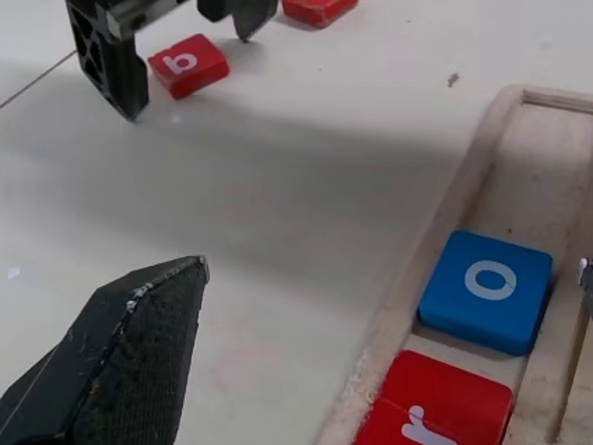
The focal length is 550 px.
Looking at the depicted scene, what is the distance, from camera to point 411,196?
0.19 meters

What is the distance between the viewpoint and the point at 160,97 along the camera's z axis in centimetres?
26.3

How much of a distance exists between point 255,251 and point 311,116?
74 mm

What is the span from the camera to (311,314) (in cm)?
16.6

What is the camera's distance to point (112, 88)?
238mm

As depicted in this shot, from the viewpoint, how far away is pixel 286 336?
16.2 cm

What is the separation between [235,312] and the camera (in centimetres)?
17.1

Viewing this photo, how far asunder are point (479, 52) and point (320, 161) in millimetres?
96

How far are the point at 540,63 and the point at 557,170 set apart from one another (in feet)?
0.23

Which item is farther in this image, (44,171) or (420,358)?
(44,171)

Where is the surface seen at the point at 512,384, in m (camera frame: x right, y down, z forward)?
(0.056, 0.042, 0.137)

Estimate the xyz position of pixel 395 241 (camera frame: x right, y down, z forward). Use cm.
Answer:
(3.3, 0.6, 17.9)

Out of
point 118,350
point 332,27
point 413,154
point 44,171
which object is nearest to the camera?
point 118,350

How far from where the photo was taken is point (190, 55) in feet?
0.88

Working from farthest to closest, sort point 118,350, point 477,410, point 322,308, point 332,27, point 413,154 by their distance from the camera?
point 332,27
point 413,154
point 322,308
point 477,410
point 118,350

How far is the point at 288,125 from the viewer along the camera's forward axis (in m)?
0.23

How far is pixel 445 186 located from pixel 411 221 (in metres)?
0.02

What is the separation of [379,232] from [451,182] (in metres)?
0.03

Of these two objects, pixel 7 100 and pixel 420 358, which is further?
pixel 7 100

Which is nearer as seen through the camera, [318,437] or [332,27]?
[318,437]

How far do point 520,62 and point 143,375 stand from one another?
8.53 inches

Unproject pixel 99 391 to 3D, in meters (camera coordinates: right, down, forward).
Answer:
(-0.023, 0.020, 0.066)

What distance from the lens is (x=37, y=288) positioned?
7.55 inches
